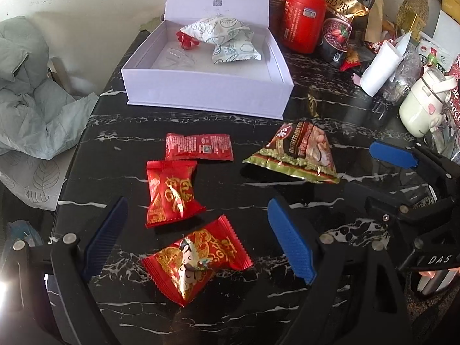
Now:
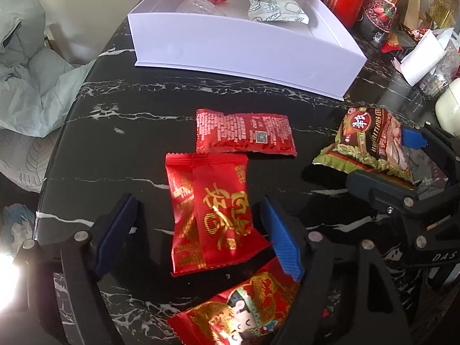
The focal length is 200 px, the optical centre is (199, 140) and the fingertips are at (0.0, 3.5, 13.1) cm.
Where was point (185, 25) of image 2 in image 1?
[159, 78]
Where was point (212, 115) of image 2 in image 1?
[176, 137]
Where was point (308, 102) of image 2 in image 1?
[250, 124]
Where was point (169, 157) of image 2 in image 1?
[148, 163]
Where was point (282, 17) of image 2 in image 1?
[239, 57]
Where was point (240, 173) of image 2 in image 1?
[190, 170]
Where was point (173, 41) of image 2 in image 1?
[153, 88]
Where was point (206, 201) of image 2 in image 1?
[166, 183]
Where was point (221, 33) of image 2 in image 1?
[182, 82]
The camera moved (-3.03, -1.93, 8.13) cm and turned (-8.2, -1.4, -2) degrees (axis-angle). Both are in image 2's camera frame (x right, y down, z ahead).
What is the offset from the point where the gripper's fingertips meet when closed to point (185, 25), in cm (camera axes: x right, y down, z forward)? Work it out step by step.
Match in image 1: (159, 78)
Lens distortion: too large to triangulate
Estimated depth ≈ 14.4 cm
Right of the camera ≈ -1.1 cm
Down from the camera ≈ -9.5 cm
From the fingertips = (right, down, depth) - fingertips = (-1.1, -9.5, 14.4) - (0.0, 3.5, 13.1) = (-1.1, -13.0, 1.3) cm
Would the fingertips close on that exact spot? no
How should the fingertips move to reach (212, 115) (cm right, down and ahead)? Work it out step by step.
Match in image 1: (176, 137)
Lens distortion: small
Corrected for the turn = (176, 137) rotated by (8.2, 1.4, 2) degrees = (181, 107)
Shift in x = 181 - 212 = -31 px
Pixels from centre = 181 - 199 = -18 px
Depth = (focal length * move right - pixels from centre * move ahead) / shift = (200 * (-3.03) - (-18) * 8.13) / (-31) = (-606 - (-146.34)) / (-31) = -459.66 / (-31) = 14.8 cm
Right of the camera = (x - centre x) * depth / focal length = (212 - 199) * 14.8 / 200 = 1.0 cm
Down from the camera = (y - centre y) * depth / focal length = (115 - 140) * 14.8 / 200 = -1.9 cm
From the fingertips = (right, down, depth) - fingertips = (1.0, -1.9, 14.8) - (0.0, 3.5, 13.1) = (1.0, -5.4, 1.7) cm
Would the fingertips close on that exact spot? no
